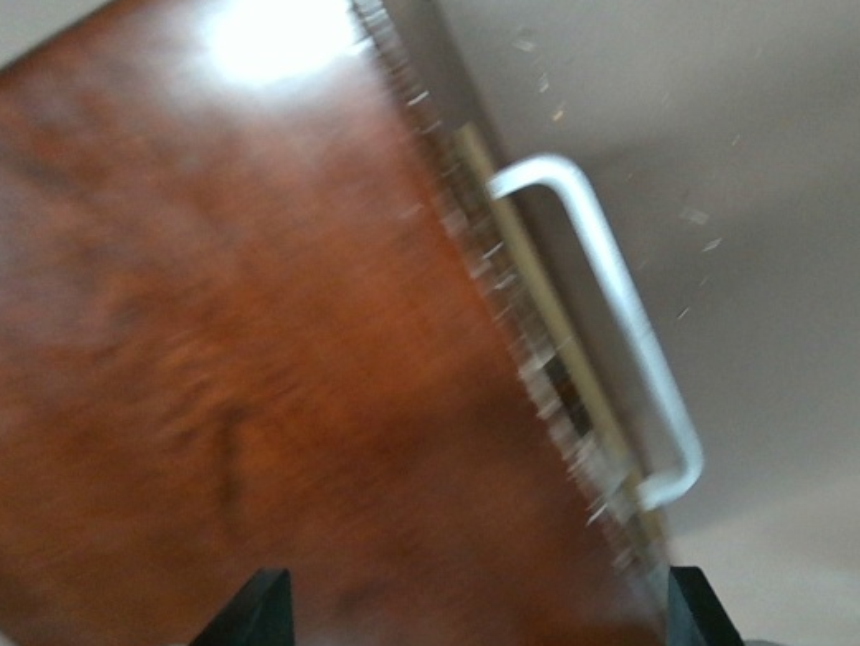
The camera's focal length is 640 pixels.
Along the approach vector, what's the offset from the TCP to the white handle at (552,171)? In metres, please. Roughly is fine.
0.09 metres
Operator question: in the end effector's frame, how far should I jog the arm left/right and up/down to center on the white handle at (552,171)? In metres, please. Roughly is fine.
0.02 metres to the right, 0.12 metres up
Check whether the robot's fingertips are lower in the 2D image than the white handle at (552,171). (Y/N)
Y
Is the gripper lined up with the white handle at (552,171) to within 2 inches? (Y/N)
N
